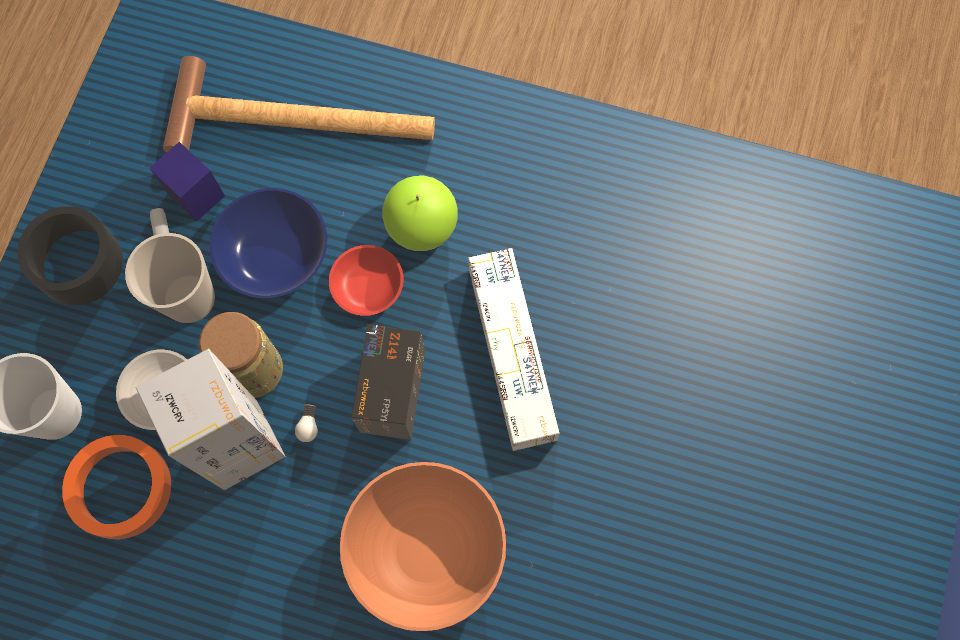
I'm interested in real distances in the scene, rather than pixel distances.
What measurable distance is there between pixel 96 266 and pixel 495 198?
16.56 inches

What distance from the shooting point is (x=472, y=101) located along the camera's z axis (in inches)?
47.79

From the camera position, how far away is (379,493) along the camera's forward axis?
1.047 metres

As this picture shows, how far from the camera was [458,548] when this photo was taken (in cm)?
106.5

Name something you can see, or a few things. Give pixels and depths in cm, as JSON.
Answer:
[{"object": "bowl", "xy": [268, 243], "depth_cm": 116.2}, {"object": "jar", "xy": [243, 351], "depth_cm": 101.4}]

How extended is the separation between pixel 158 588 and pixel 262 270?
338mm

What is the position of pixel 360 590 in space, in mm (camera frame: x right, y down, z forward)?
(-111, 251, 1010)

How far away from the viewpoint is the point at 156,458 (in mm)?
1075

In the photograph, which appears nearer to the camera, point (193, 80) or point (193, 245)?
point (193, 245)

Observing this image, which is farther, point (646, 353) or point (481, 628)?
point (646, 353)

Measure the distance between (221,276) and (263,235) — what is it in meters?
0.073

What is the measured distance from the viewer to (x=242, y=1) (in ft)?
7.552

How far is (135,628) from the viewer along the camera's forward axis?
1.051 m

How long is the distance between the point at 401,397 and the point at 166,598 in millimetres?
304

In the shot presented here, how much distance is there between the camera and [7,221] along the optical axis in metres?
2.160

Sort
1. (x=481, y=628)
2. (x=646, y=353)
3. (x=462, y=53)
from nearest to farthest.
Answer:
(x=481, y=628), (x=646, y=353), (x=462, y=53)

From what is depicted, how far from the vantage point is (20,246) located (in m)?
1.117

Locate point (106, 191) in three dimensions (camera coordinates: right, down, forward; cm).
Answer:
(-40.7, -14.0, 118.7)
